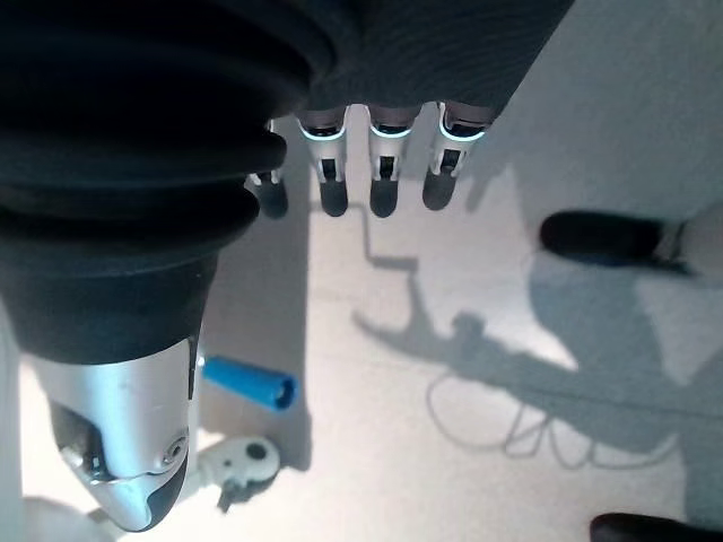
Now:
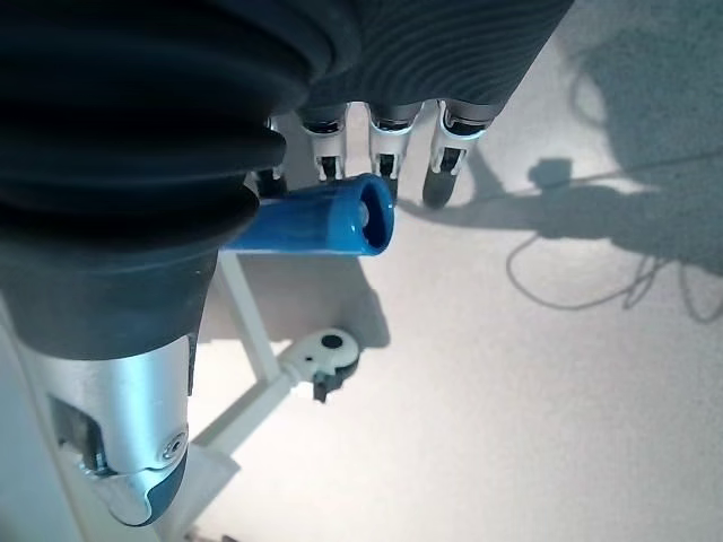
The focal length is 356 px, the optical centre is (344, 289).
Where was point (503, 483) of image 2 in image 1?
out of view
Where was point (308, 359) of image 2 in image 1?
[227, 464]
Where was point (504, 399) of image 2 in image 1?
out of view
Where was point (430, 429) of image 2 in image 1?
out of view
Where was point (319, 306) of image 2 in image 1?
[259, 412]
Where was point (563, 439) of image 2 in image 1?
out of view
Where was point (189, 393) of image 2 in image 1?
on the gripper
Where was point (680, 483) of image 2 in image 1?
out of view
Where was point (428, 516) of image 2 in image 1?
out of view
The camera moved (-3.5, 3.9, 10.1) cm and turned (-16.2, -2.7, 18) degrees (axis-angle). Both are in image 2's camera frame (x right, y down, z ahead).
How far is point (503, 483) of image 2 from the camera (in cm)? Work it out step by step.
Match in image 1: out of view, so can't triangulate
Depth ≈ 60.1 cm
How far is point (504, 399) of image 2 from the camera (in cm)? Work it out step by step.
Match in image 1: out of view, so can't triangulate
Depth ≈ 53.0 cm
